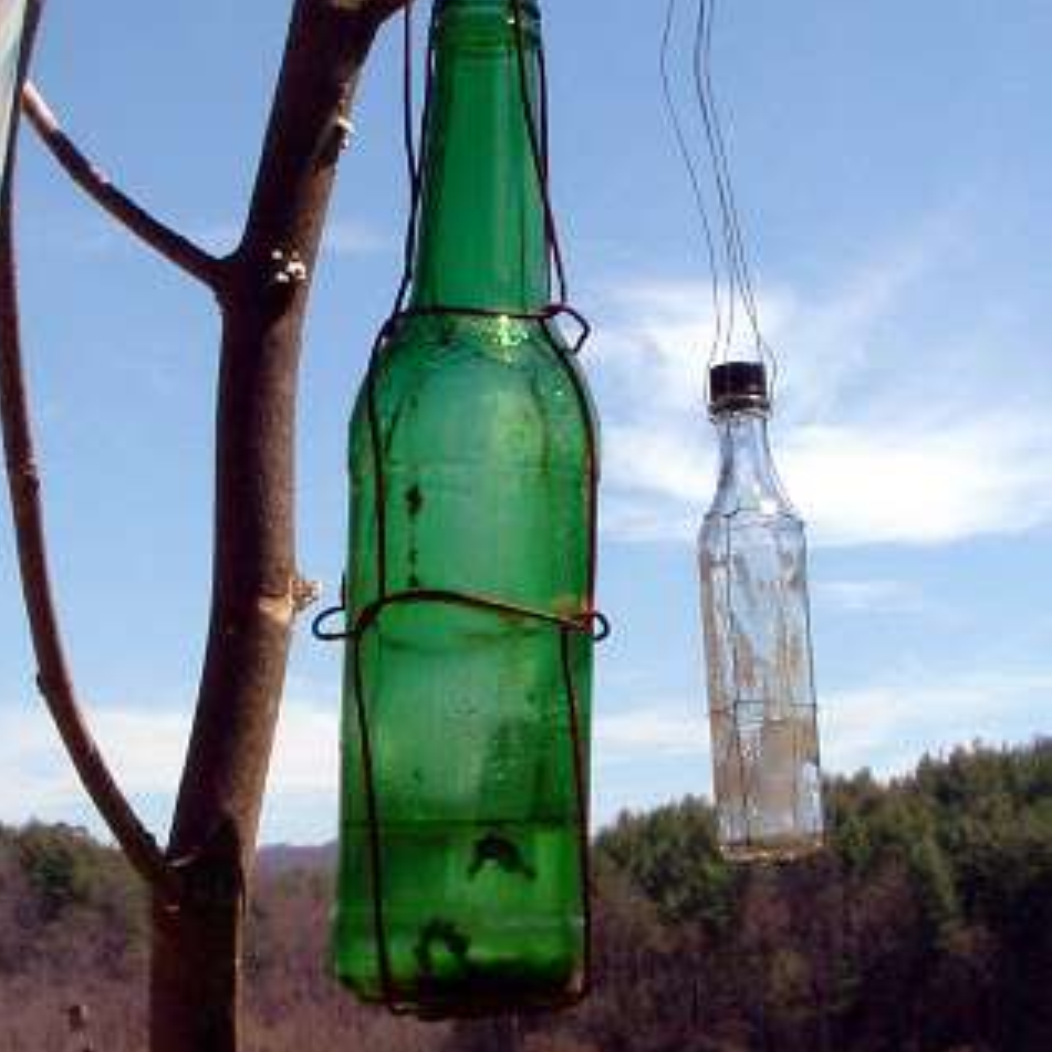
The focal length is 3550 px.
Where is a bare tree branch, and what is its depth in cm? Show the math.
Position in the image: (114, 194)
Endpoints: (24, 107), (214, 283)
Apparent size = sqrt((214 - 24)**2 + (283 - 107)**2) = 259 px
Actual size ~ 7.1 cm
Distance from the camera = focal length * actual size / apparent size = 3550 * 7.1 / 259 = 97.3 cm
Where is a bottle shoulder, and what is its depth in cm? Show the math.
Position in the image: (472, 386)
Endpoints: (360, 393), (585, 383)
Apparent size = sqrt((585 - 360)**2 + (393 - 383)**2) = 225 px
Actual size ~ 5.1 cm
Distance from the camera = focal length * actual size / apparent size = 3550 * 5.1 / 225 = 80.5 cm
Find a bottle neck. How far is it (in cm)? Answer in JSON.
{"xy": [482, 164], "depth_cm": 81.7}
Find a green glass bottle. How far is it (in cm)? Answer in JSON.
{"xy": [452, 539], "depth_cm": 79.0}
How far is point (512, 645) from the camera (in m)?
0.781
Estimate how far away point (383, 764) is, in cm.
77.9
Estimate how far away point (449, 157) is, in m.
0.818
